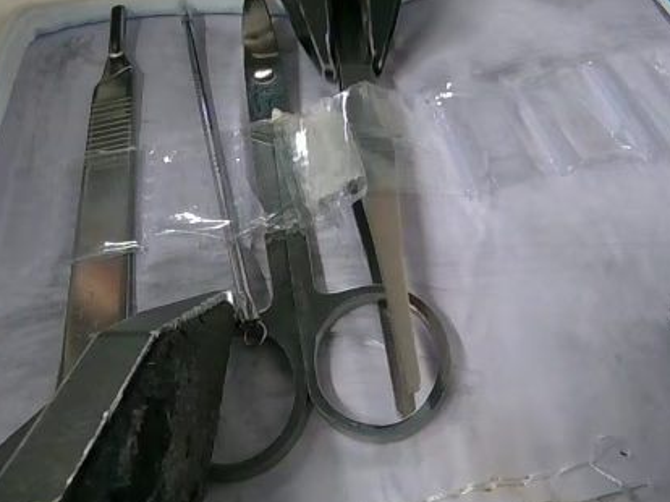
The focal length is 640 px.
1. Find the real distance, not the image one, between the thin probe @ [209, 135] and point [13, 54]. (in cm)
The segment joining the thin probe @ [209, 135] and point [13, 54] has a length of 7.4 cm.
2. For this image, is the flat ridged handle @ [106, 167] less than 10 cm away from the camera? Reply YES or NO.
NO
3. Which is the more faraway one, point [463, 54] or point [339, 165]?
Of point [463, 54] and point [339, 165], the one with the larger depth is point [463, 54].
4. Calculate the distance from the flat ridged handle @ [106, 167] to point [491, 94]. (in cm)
The estimated distance from point [491, 94] to the flat ridged handle @ [106, 167] is 8.4 cm.
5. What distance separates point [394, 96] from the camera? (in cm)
The distance from the camera to point [394, 96] comes out to 14.5 cm.
